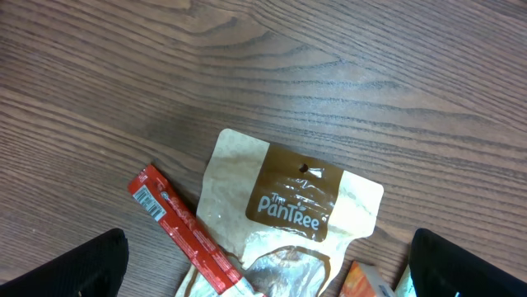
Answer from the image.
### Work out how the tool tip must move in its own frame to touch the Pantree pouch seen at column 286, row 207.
1.8 cm right, 6.7 cm down, 10.6 cm forward

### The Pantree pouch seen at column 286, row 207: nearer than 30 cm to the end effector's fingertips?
Yes

